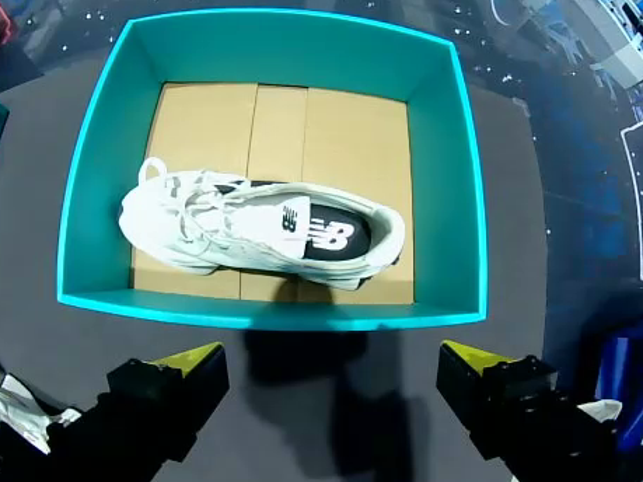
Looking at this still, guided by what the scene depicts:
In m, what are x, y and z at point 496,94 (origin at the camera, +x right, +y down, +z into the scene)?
(0.321, -0.273, 0.432)

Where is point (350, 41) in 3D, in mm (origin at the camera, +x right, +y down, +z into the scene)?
(30, -220, 273)

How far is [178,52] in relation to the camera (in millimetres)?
278

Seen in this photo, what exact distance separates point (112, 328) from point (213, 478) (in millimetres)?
243

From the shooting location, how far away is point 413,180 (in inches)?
14.44

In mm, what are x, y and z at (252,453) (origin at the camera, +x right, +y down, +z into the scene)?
(-92, 273, 305)

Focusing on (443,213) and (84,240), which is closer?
(84,240)

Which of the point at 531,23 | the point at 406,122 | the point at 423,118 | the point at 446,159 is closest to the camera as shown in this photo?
the point at 446,159

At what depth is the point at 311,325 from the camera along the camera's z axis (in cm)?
20.3

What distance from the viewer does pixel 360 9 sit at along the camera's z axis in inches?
16.30

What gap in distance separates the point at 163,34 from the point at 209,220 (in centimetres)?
23.2

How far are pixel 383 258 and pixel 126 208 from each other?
0.819 feet

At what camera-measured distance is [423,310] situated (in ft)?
0.861

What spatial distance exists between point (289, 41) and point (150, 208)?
230 millimetres

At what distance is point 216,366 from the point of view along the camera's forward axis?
0.099 m

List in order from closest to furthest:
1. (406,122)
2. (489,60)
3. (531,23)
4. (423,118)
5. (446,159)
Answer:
1. (446,159)
2. (423,118)
3. (406,122)
4. (489,60)
5. (531,23)

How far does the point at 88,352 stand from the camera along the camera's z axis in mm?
289

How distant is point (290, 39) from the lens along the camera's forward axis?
275 millimetres

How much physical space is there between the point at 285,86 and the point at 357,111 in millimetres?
105

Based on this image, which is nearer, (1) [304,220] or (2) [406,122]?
(1) [304,220]

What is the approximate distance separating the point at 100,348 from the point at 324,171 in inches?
14.90

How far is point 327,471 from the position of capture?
314 mm
